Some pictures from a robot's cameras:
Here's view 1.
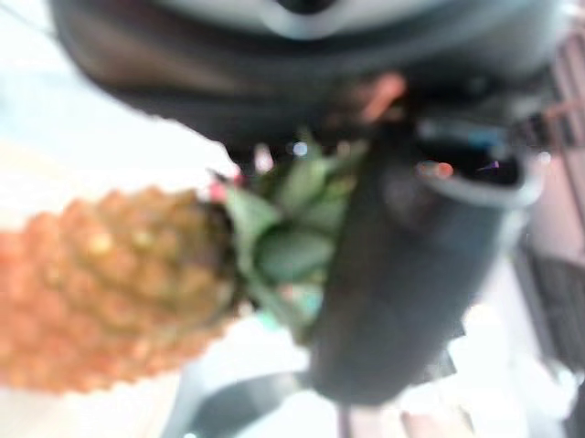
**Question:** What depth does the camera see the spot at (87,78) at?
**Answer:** Its depth is about 0.046 m.

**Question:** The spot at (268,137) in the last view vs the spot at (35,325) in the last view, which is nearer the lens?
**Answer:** Looks like the spot at (268,137) in the last view.

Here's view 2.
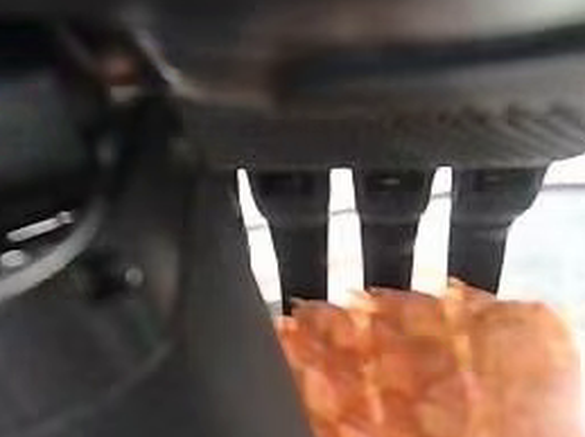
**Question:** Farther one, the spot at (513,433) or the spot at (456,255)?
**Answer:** The spot at (456,255), it's more distant.

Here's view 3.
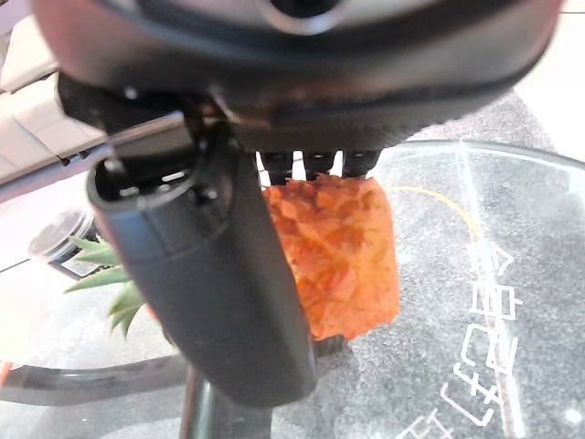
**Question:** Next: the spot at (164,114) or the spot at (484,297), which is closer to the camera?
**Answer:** Pretty sure it's the spot at (164,114).

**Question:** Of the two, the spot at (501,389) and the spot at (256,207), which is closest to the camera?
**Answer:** It's the spot at (256,207).

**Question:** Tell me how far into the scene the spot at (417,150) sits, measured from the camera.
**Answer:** Close to 0.223 m.

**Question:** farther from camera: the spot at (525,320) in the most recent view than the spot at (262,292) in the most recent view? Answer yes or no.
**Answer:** Yes

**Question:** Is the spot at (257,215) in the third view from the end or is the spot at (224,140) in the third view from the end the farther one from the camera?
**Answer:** The spot at (257,215) in the third view from the end is more distant.

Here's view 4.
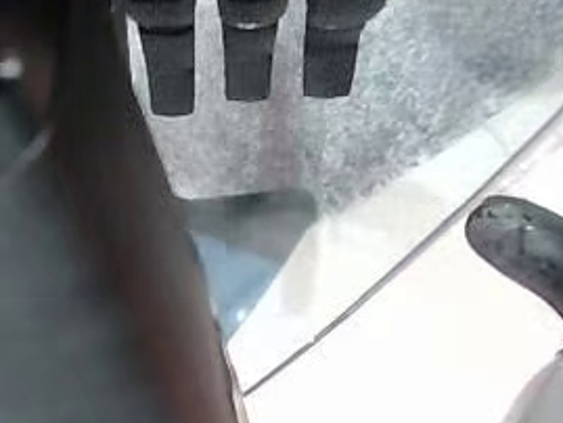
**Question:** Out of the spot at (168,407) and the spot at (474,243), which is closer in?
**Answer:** Going with the spot at (168,407).

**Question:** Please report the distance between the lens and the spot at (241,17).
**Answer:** The spot at (241,17) sits about 0.142 m away.

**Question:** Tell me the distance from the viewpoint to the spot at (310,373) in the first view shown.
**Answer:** 0.075 m.

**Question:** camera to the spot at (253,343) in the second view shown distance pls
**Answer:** Maybe 0.064 m.

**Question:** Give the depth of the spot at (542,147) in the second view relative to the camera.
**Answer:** 0.072 m from the camera.

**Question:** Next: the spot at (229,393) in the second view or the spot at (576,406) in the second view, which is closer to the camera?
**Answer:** The spot at (229,393) in the second view, by the look of it.

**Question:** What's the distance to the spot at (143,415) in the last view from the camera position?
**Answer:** The spot at (143,415) in the last view sits about 0.072 m away.

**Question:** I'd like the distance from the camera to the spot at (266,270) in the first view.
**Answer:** 0.098 m or so.

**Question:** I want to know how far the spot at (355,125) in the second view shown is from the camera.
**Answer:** Around 0.069 m.

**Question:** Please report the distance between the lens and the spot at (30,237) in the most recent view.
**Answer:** I'd say 0.052 m.

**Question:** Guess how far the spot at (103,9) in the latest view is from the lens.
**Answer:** About 0.061 m.

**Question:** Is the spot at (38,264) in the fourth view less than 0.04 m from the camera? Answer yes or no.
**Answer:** No

